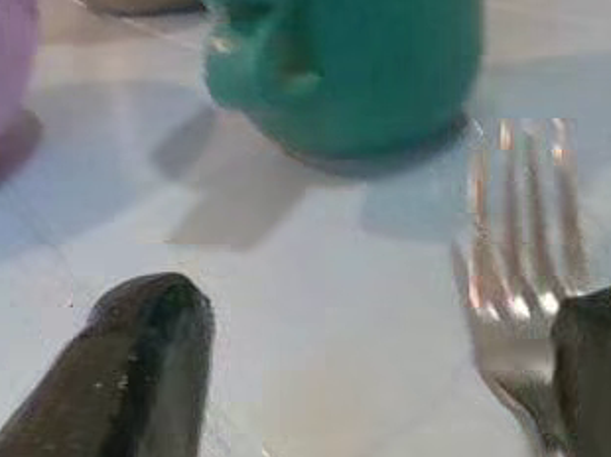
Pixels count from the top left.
<question>Point (38, 272): less than 0.5 meters from camera? Yes or no?</question>
<answer>yes</answer>
<question>What depth does the camera see point (180, 424) at, in metres? Roughly is fine.</question>
<answer>0.09 meters</answer>
<question>Give me the range from the camera to point (271, 318). Use metres. Roughly is fine.</question>
<answer>0.18 meters</answer>
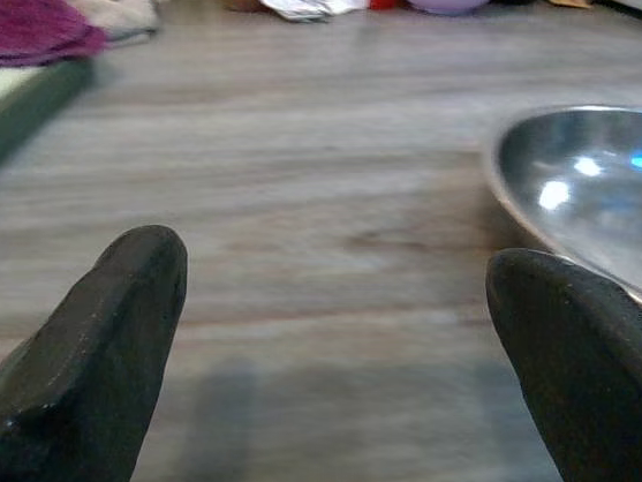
<question>Point (346, 235): less than 0.4 meters from camera? Yes or no?</question>
<answer>yes</answer>
<question>What depth does the camera see point (98, 129) at, in metres? Roughly is fine.</question>
<answer>0.26 meters</answer>
<question>Give me the range from the camera to point (409, 374). Use metres. Roughly is fine.</question>
<answer>0.14 meters</answer>
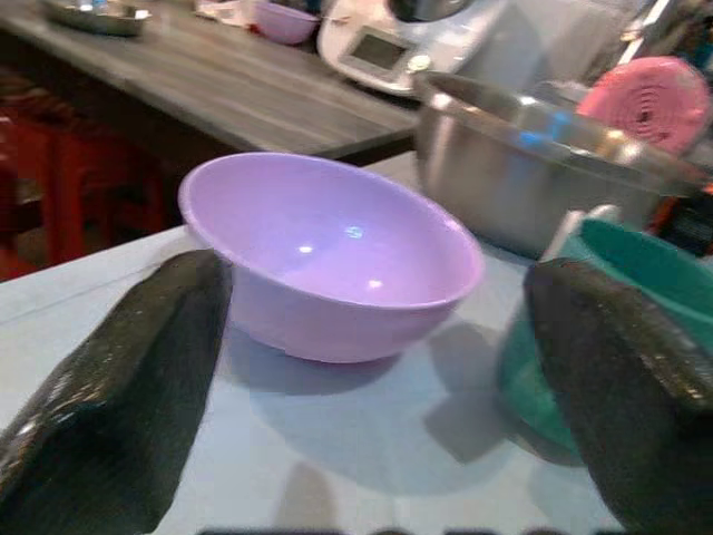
<question>Point (453, 253): less than 0.1 meters from camera? Yes or no?</question>
<answer>no</answer>
<question>What depth does the camera see point (124, 70) at, in metres? Roughly is fine.</question>
<answer>0.53 meters</answer>
<question>Give me the range from the camera to point (645, 88). Use metres. Roughly is fine.</question>
<answer>0.52 meters</answer>
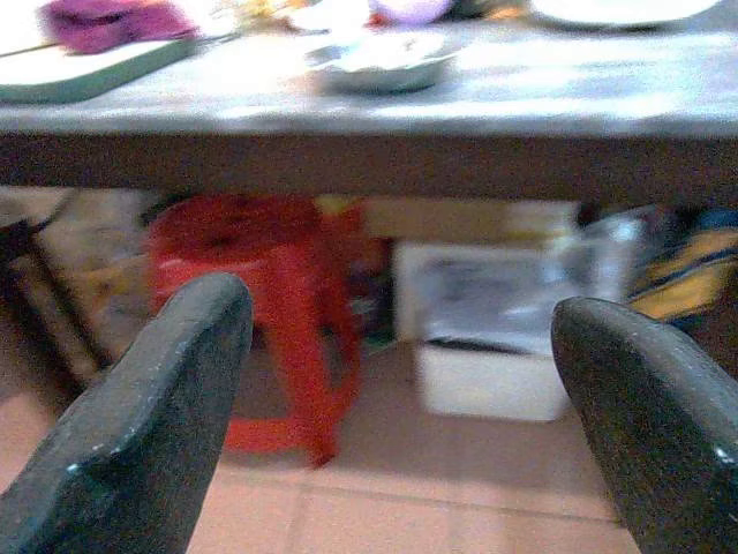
<question>Point (537, 502): less than 0.4 meters from camera? Yes or no?</question>
<answer>no</answer>
<question>What depth does the camera see point (672, 498) at, in metres? Roughly is fine.</question>
<answer>0.06 meters</answer>
<question>Give me the range from the camera to point (76, 74). Use metres. Roughly is fine.</question>
<answer>0.48 meters</answer>
